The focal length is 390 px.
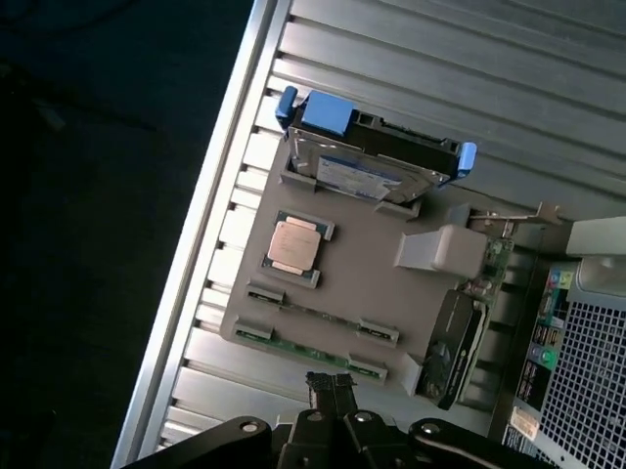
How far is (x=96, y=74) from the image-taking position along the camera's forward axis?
1.24 m

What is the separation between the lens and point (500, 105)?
0.39 meters

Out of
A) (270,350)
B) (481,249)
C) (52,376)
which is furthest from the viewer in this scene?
(52,376)

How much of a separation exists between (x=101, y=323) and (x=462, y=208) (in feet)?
3.91

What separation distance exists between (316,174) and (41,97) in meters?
1.31

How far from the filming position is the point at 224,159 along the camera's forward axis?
386mm

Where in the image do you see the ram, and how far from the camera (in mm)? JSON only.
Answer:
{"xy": [308, 349], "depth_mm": 360}

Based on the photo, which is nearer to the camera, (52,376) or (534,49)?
(534,49)

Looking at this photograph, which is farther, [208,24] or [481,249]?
[208,24]

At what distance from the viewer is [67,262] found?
3.941ft

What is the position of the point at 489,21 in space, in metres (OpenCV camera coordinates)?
(0.182, -0.224, 0.390)

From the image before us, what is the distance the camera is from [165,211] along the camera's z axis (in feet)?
3.96

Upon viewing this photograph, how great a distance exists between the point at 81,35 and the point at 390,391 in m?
1.46

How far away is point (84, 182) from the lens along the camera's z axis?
1215mm

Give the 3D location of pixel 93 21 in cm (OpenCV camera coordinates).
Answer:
(-71.9, -71.7, 125.1)

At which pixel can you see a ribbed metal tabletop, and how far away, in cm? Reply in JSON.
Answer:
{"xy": [470, 59], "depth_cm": 38.9}

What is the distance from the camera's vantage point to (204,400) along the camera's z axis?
373mm

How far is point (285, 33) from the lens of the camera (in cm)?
38.8

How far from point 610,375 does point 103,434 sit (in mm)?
1338
